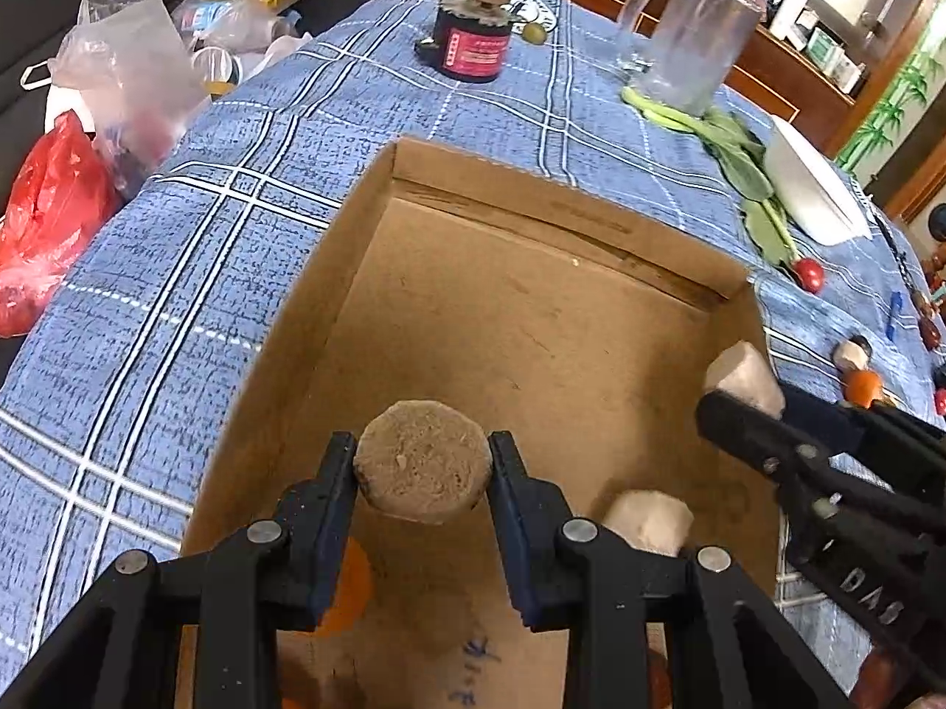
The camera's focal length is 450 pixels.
Question: How wide does the hand have to open to take the round brown fruit at <422, 469>?
[A] 17 millimetres [B] 31 millimetres
Answer: B

Question: What's the length of the vector from the cardboard tray at <306, 287> to the pale chunk at <649, 520>?
[A] 146 millimetres [B] 93 millimetres
Answer: A

